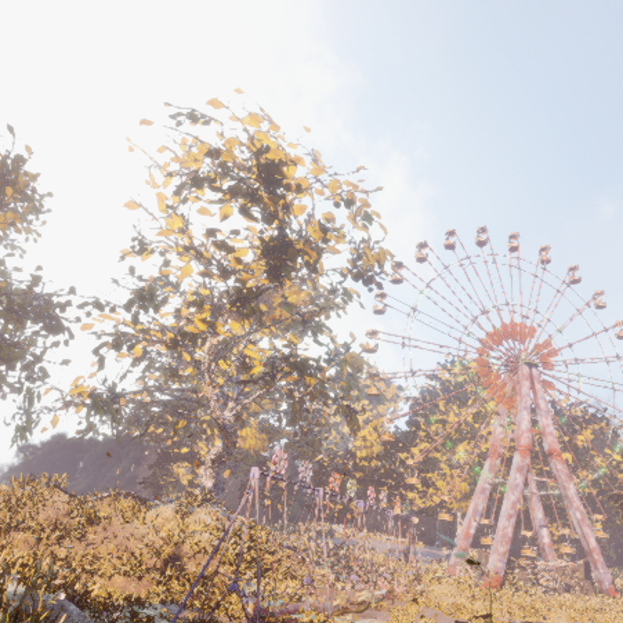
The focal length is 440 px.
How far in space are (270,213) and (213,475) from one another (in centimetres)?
2322

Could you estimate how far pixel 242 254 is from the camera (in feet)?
99.1

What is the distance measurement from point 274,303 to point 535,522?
147ft

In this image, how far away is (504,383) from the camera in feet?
177

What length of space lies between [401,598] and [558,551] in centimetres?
5094

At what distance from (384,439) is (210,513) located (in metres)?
23.1

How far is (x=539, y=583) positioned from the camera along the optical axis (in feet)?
140

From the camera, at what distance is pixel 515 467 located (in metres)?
46.4

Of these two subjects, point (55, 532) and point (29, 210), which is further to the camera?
point (29, 210)

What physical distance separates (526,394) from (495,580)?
2223 centimetres

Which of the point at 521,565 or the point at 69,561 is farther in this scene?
the point at 521,565

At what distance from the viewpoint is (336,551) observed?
56089 millimetres

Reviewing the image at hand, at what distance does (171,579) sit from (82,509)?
7924mm

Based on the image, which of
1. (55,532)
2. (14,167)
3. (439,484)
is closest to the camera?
(55,532)

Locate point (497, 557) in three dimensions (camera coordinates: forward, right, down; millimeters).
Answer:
(40652, 19009, 25024)

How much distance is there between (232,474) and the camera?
74564 millimetres

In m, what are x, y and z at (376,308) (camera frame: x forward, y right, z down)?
(55.23, 8.41, -0.09)

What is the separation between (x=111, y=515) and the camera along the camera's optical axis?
27336mm

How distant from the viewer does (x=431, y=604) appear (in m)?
27.5

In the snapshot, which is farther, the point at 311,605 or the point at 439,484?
the point at 439,484

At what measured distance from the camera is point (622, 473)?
64.0 meters

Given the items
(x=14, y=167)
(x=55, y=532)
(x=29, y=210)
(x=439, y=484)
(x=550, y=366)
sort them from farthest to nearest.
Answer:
(x=550, y=366) > (x=439, y=484) > (x=29, y=210) > (x=14, y=167) > (x=55, y=532)

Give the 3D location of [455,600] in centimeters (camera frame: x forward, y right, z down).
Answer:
(3223, 1162, 2333)
